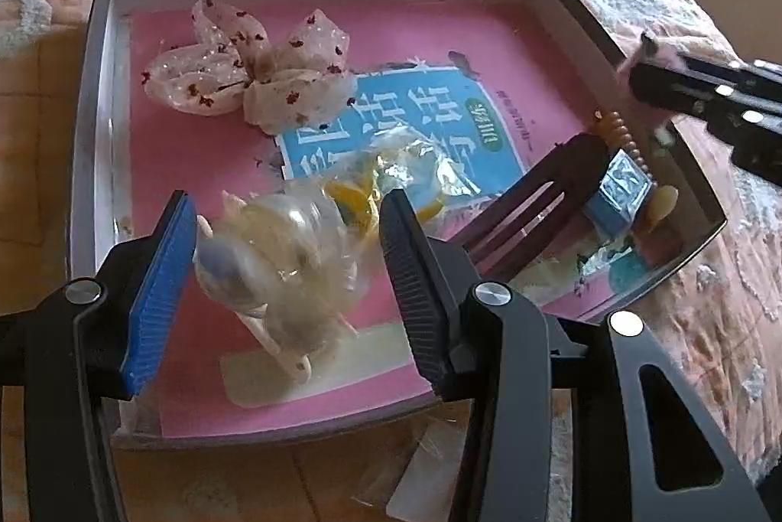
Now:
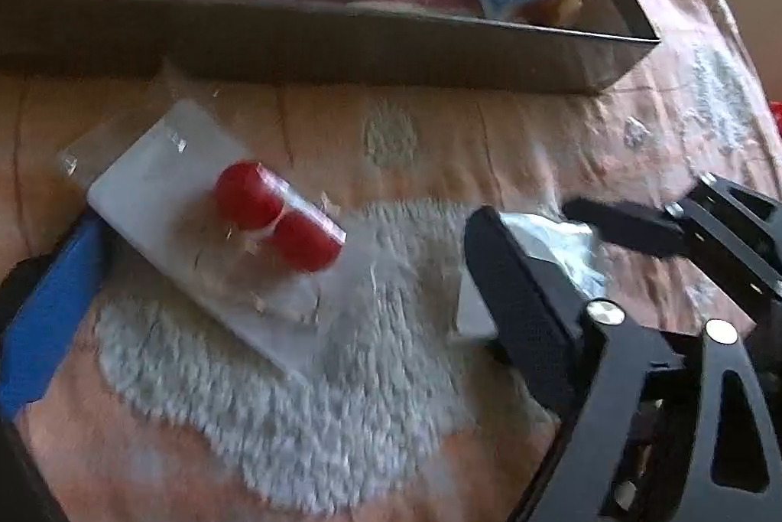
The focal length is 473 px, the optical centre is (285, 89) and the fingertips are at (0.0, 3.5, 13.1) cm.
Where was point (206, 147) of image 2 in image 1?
[456, 451]
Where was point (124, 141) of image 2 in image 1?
[399, 466]
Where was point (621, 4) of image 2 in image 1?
[701, 196]
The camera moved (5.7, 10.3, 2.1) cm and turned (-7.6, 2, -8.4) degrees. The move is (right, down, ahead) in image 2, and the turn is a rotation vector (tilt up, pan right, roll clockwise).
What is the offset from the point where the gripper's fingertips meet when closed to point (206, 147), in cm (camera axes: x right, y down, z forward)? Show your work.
Same point in image 1: (456, 451)
Lens distortion: too large to triangulate
Estimated depth ≈ 12.0 cm
Right of the camera = (x − centre x) × depth ÷ focal length = (206 − 285) × 12.0 ÷ 473 = -2.0 cm
Down from the camera = (y − centre y) × depth ÷ focal length = (147 − 89) × 12.0 ÷ 473 = 1.5 cm
Offset = (right, down, depth) − fingertips = (-2.0, 1.5, 12.0) − (0.0, 3.5, 13.1) = (-2.0, -2.0, -1.1) cm
Between the fingers? no
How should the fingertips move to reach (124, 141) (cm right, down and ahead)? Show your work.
Same point in image 1: (399, 466)
Lens distortion: too large to triangulate
Estimated depth ≈ 12.1 cm
Right of the camera ≈ -4.3 cm
Down from the camera ≈ 1.4 cm
Offset = (right, down, depth) − fingertips = (-4.3, 1.4, 12.1) − (0.0, 3.5, 13.1) = (-4.3, -2.1, -1.0) cm
Between the fingers? no
